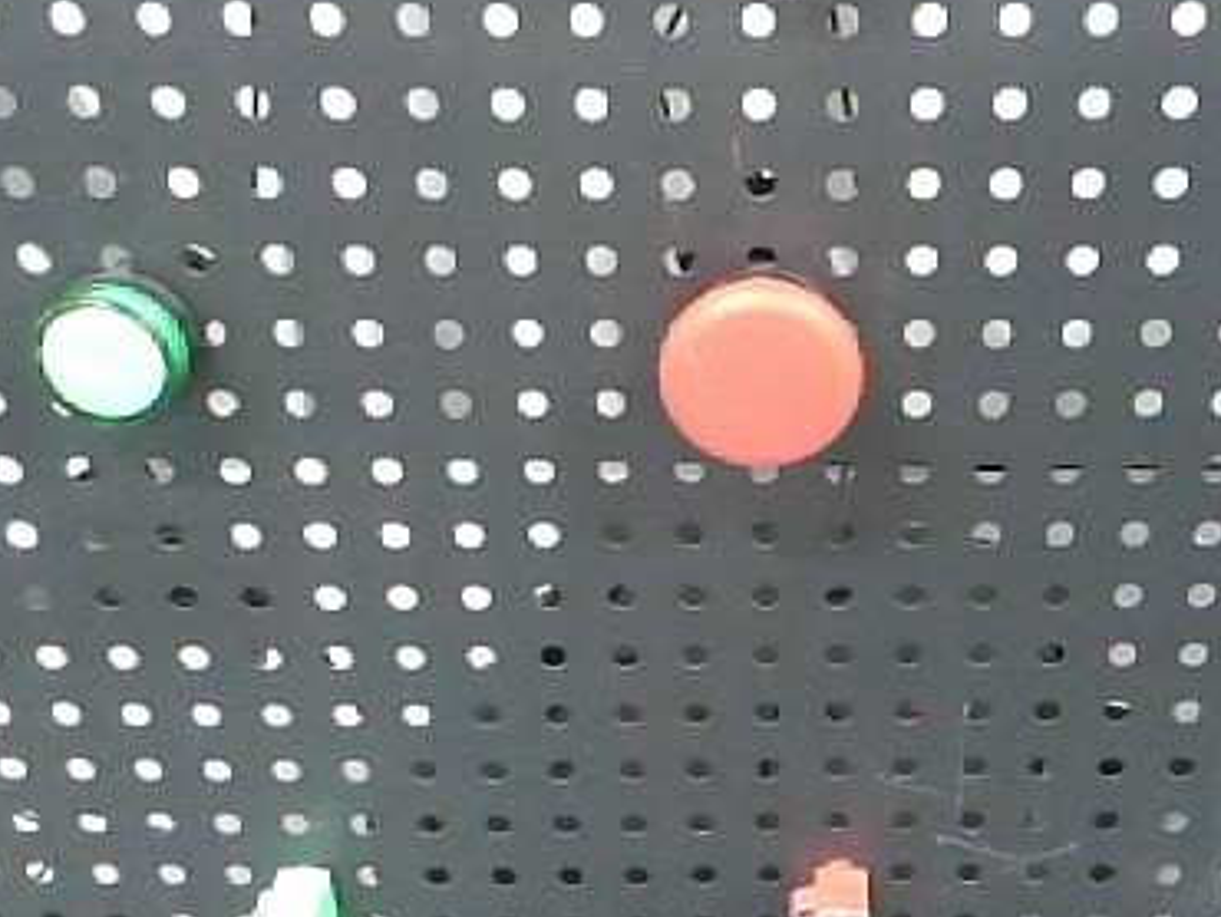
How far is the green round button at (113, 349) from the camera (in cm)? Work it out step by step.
Edge pixels: (113, 275), (113, 423)
Actual size ≈ 2.9 cm
Size in pixels = 423 - 275 = 148 px
Focal length ≈ 1620 px
Depth = focal length * actual size / size in pixels = 1620 * 2.9 / 148 = 31.7 cm
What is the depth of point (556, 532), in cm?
34.7
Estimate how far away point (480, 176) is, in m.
0.31
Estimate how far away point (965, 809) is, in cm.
38.0
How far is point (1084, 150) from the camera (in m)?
0.31
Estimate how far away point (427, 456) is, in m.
0.34
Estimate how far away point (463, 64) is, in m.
0.30
